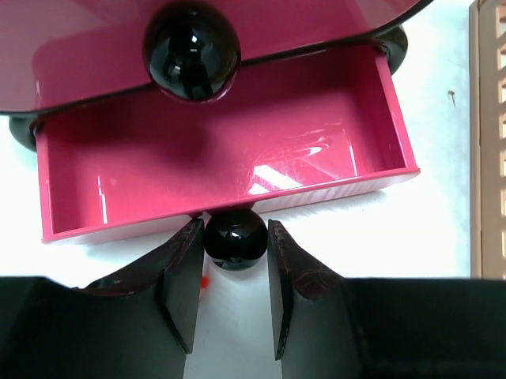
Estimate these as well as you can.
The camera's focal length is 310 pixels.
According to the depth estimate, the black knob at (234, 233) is 5.1 inches from the camera.
